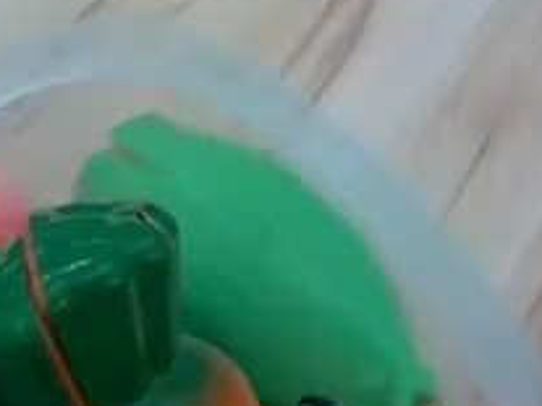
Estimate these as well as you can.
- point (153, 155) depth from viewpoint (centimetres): 18.0
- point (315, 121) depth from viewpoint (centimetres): 25.5
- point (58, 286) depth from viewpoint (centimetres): 8.8
